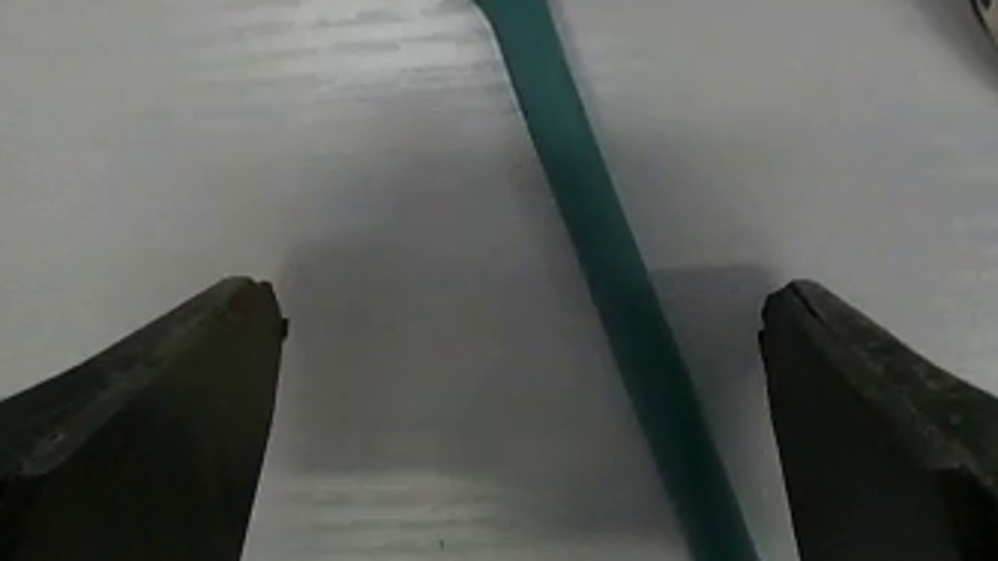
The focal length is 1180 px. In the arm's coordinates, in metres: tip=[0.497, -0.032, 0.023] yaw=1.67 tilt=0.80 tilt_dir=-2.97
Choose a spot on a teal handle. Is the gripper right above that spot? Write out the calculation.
Teal handle: pixel (648, 358)
Where the gripper would land: (517, 288)
Gap right in the picture ≈ 0.017 m
Gap up in the picture ≈ -0.010 m
Picture right, in the arm's axes = (cos(yaw), sin(yaw)) = (cos(1.67), sin(1.67)) = (-0.099, 0.995)
Picture up, in the arm's axes = (-sin(yaw), cos(yaw)) = (-0.995, -0.099)
Move = gap right × picture right + gap up × picture up = 0.017 × (-0.099, 0.995) + (-0.010) × (-0.995, -0.099) = (0.008, 0.018) m
New position = tip + move = (0.497, -0.032) + (0.008, 0.018) = (0.505, -0.014) m
Distance to move = √(0.008² + 0.018²) = 0.01970 m
Lined up (within 0.02 m)? 0.01970 < 0.02, so yes
